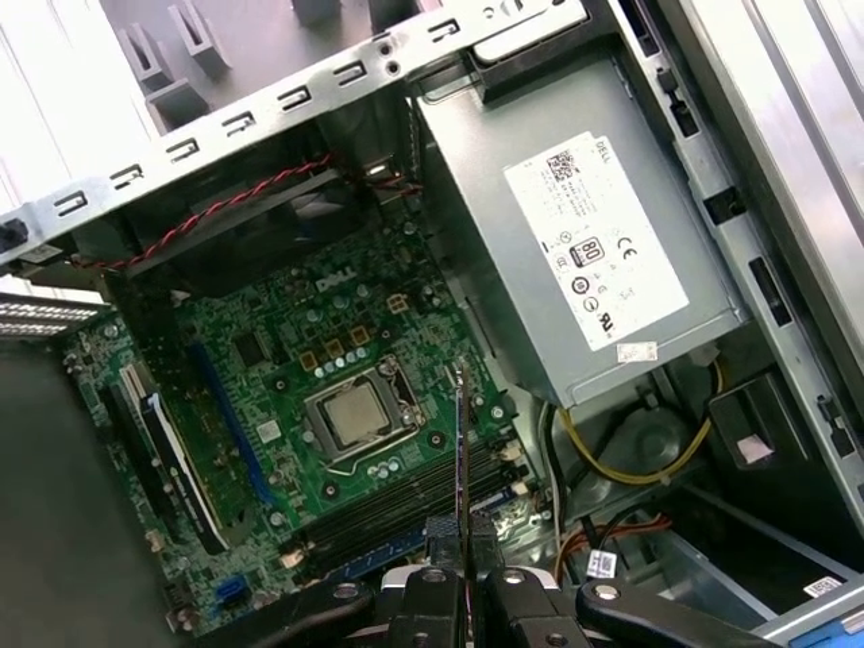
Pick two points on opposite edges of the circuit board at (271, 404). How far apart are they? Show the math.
Actual span ≈ 24.3 cm
Edge pixels: (121, 475), (463, 315)
Span in the image = √((463 - 121)² + (475 - 315)²) = 378 px
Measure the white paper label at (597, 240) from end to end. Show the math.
Actual span ≈ 7.7 cm
Edge pixels: (552, 149), (641, 328)
Span in the image = √((641 - 552)² + (328 - 149)²) = 200 px
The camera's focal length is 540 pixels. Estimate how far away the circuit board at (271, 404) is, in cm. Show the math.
Distance = focal length × actual span / span in the image = 540 × 24.3 / 378 = 34.7 cm
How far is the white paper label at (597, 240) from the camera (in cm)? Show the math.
Distance = focal length × actual span / span in the image = 540 × 7.7 / 200 = 20.8 cm
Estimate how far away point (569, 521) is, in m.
0.34
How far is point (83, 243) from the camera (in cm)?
20.7
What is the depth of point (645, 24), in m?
0.20
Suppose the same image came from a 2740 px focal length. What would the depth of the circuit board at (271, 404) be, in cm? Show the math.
Distance = focal length × actual span / span in the image = 2740 × 24.3 / 378 = 176.1 cm
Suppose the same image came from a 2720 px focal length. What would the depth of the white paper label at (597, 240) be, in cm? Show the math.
Distance = focal length × actual span / span in the image = 2720 × 7.7 / 200 = 104.7 cm
